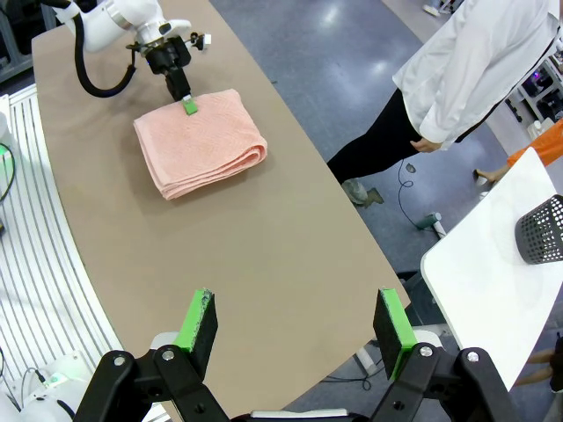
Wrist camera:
> Let me know the depth of pixel 162,31. Answer in centimetres. No need to be exact. Leave out the unit.
54
> Please report the distance between the lens and pixel 55,301. Answer in centimetres. No need to be exact. Leave out the unit.
60
> depth from camera for pixel 307,109
Answer in centimetres. No need to be exact. Leave out the unit.
197
> Pixel 293,367 is how far from the camera in centimetres? No need to be exact. Leave out the unit.
59
> Pixel 293,367 from pixel 213,85, distance in centimetres? No need to be exact. Leave out the unit.
69
